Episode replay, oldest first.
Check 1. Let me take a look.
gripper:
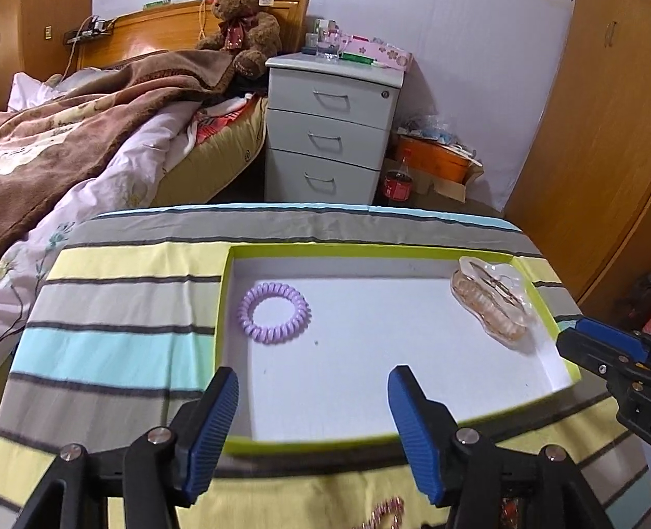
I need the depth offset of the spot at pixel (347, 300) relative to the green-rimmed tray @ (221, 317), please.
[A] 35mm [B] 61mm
[B] 61mm
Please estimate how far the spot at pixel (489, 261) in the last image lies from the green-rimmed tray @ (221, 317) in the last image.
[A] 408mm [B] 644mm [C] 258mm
[C] 258mm
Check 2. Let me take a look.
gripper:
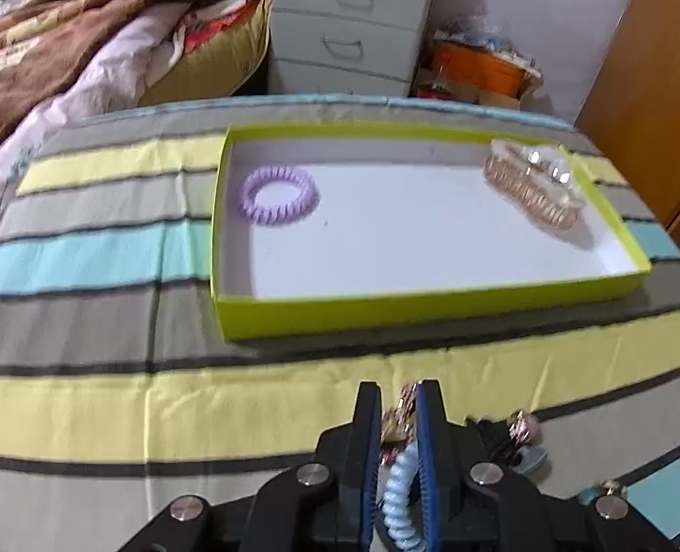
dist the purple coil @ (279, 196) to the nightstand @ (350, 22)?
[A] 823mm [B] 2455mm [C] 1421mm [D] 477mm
[A] 823mm
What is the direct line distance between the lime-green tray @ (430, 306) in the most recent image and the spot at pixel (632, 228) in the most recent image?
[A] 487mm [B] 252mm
[B] 252mm
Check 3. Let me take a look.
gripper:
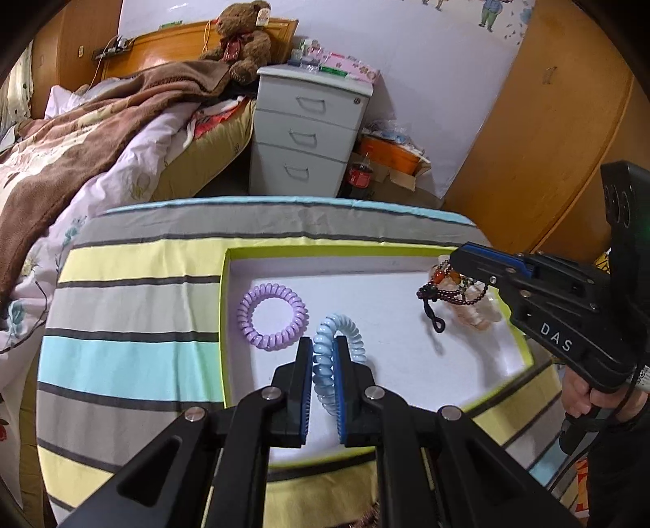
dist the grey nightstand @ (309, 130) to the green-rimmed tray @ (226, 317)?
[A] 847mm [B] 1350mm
[A] 847mm
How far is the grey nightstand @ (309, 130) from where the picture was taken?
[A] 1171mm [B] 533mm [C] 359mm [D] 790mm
[D] 790mm
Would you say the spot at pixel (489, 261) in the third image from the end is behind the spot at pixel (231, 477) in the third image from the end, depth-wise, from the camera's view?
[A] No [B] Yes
[B] Yes
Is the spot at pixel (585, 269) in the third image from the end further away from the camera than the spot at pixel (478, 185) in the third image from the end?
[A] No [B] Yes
[A] No
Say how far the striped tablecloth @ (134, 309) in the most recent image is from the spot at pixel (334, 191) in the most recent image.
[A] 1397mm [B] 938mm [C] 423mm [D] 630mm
[B] 938mm
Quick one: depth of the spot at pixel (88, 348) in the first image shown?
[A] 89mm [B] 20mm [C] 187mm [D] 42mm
[C] 187mm
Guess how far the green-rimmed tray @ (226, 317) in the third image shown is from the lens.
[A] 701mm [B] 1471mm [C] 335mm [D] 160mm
[D] 160mm
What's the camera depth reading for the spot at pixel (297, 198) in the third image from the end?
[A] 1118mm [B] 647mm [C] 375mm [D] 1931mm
[A] 1118mm
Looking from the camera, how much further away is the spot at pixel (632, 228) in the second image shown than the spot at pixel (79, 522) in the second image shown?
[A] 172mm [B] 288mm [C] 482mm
[A] 172mm
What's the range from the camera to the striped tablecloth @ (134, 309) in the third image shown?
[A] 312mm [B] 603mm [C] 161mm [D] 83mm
[C] 161mm
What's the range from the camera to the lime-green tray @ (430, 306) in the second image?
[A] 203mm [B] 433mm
[A] 203mm
